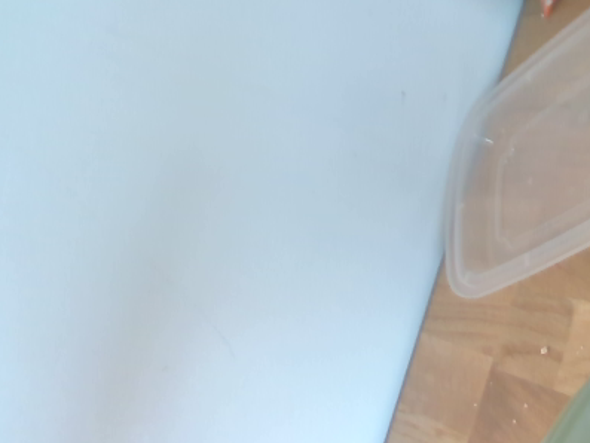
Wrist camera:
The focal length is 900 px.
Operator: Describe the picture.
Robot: A large pale blue-white flat surface fills most of the view, beside a wooden surface with a clear plastic item, a few crumbs and a bit of something green in the corner.
Operator: How far does the camera sit from the surface at [418, 199]? I need it in m. Answer in a sentence.
Robot: The camera is separated from the surface at [418, 199] by 0.610 m.
Operator: Estimate how far from the lens the surface at [413, 326] is. I need it in m. Answer in a sentence.
Robot: The surface at [413, 326] is at a depth of 0.611 m.
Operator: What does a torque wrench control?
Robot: How tightly a fastener is turned
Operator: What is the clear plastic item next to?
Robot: The large pale blue-white surface
Operator: If I'm looking through this camera, how far away is the point at [91, 228]? I need it in m. Answer in a sentence.
Robot: In this image, the depth of the point at [91, 228] is roughly 0.527 m.
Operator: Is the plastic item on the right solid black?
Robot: No, it's clear and see-through.
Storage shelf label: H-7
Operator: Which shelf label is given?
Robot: The shelf label is H-7.
